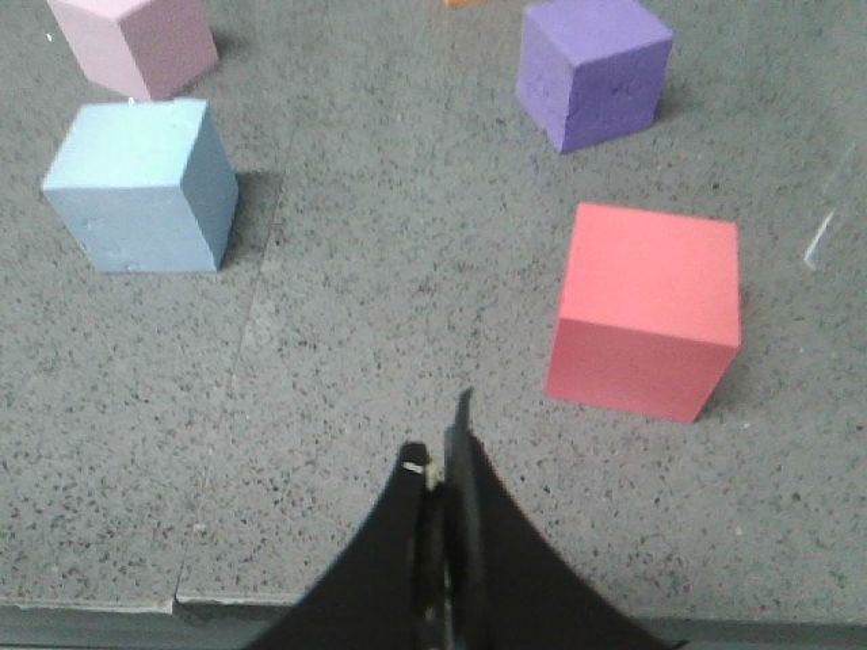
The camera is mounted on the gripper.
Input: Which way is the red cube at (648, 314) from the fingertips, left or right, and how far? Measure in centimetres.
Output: 7.4 cm right
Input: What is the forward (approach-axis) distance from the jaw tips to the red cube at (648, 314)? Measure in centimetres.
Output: Roughly 12.4 cm
